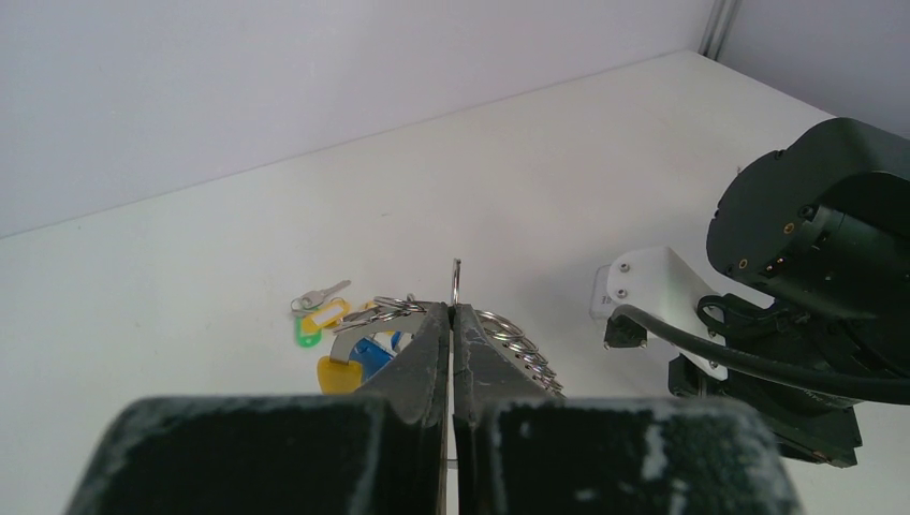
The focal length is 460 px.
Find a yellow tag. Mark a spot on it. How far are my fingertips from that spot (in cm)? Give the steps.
Where the fingertips would meet: at (452, 315), depth ~ 14.9 cm
Yellow tag: at (329, 313), depth ~ 44.1 cm
Ahead = object depth - fingertip depth = 44.1 - 14.9 = 29.2 cm
Right of the fingertips ~ -12.1 cm
Down from the fingertips ~ 3.3 cm
Straight-line distance = sqrt(ahead**2 + right**2 + down**2) = sqrt(29.2**2 + (-12.1)**2 + 3.3**2) = 31.8 cm
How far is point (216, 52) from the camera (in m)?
0.52
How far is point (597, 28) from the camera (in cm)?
72.5
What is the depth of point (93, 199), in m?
0.56
